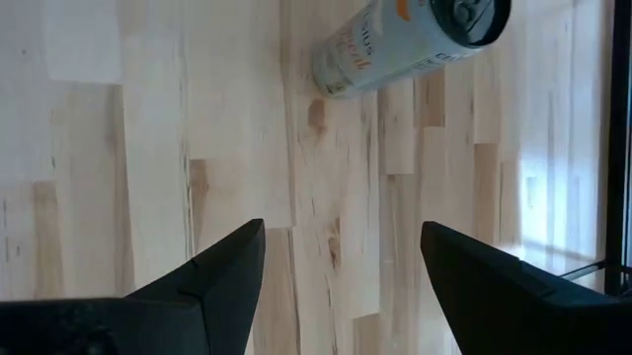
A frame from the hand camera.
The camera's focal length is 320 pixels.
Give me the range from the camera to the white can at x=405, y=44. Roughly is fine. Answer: 183 millimetres.
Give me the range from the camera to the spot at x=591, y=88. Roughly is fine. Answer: 457 millimetres.
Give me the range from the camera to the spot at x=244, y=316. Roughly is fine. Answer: 83 millimetres.
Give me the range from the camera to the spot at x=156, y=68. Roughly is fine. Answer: 244 millimetres.
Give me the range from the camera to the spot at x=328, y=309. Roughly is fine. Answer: 312 millimetres.
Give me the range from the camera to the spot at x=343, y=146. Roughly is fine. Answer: 309 millimetres.
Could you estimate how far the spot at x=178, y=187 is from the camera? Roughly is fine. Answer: 254 millimetres.
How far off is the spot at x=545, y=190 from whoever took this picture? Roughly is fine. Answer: 429 millimetres.
